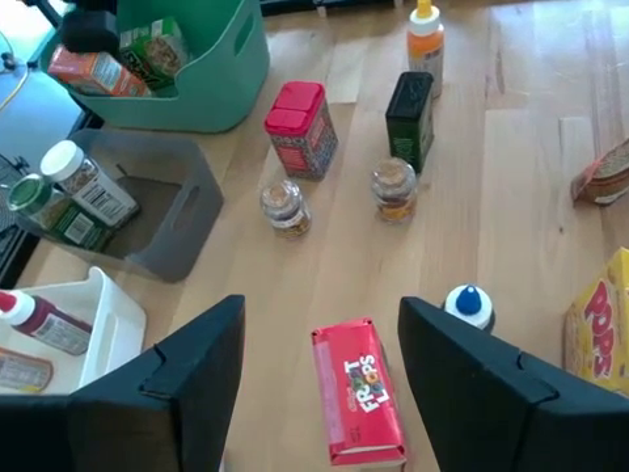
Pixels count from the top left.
**Move the end effector until it points at the orange-capped bottle at pixel (425, 38) — how far in each direction, sideways and vertical, in centimeters? Answer in JSON. Count left and down as positive.**
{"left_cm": -12.8, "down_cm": -10.0}

**Move the end effector until it points at the red box at pixel (354, 382) — how far in each direction, sideways and vertical, in centimeters? Answer in JSON. Positive means left and down.**
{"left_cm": -2.9, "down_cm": 9.6}

**Tell me how much farther the gripper must advance to line up with the red box at pixel (354, 382). (Unit: centimeters) Answer in JSON.**
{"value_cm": 9.4}

**Range to the orange-capped bottle at pixel (425, 38), in centimeters? Answer in JSON.**
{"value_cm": 40.9}

